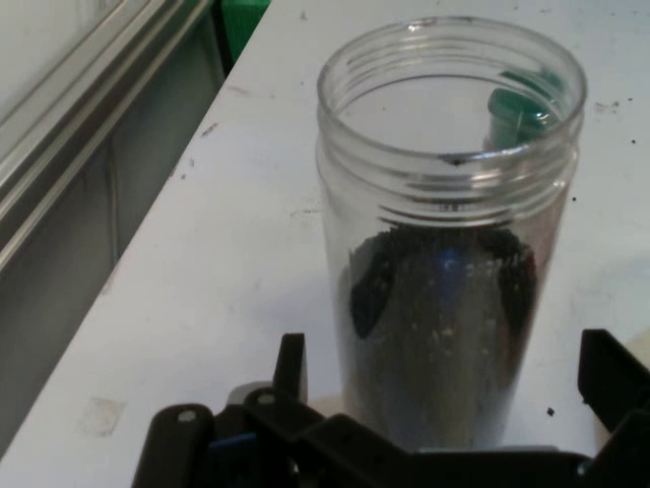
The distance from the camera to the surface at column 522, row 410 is 27.5 cm.
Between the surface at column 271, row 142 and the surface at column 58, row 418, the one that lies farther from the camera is the surface at column 271, row 142.
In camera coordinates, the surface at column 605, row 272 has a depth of 32.5 cm.
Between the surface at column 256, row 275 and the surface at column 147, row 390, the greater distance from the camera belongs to the surface at column 256, row 275.
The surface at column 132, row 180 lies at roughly 73.7 cm from the camera.
